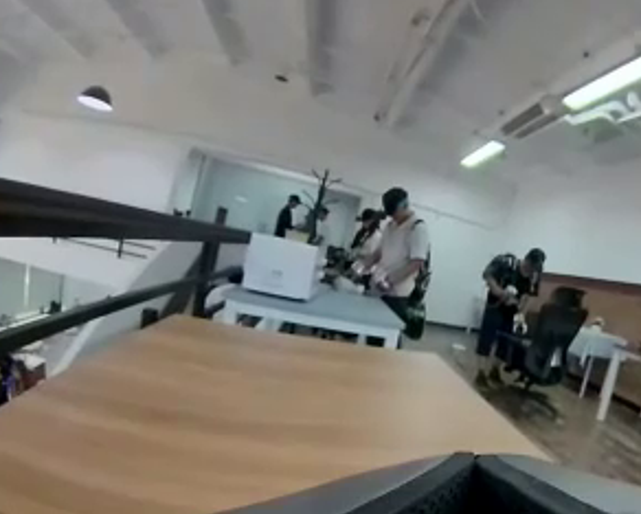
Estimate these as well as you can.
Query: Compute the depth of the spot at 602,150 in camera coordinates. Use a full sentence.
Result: The estimated depth of the spot at 602,150 from the camera is 3.11 m.
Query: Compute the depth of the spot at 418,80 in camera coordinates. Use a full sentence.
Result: The estimated depth of the spot at 418,80 from the camera is 3.80 m.
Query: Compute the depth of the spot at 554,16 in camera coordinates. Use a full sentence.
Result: The estimated depth of the spot at 554,16 from the camera is 2.04 m.
